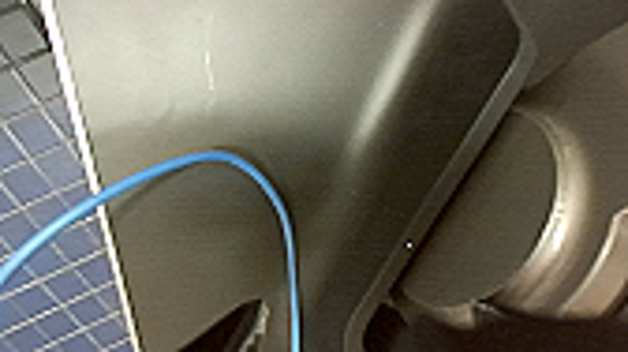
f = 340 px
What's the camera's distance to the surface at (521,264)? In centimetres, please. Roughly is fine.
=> 12 cm
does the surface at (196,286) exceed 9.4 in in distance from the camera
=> no
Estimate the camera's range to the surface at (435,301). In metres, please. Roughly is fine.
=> 0.15 m
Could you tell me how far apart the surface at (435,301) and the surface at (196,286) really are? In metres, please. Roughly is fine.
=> 0.12 m
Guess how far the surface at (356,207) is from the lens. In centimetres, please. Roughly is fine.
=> 18 cm
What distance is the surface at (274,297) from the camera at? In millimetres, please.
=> 188 mm
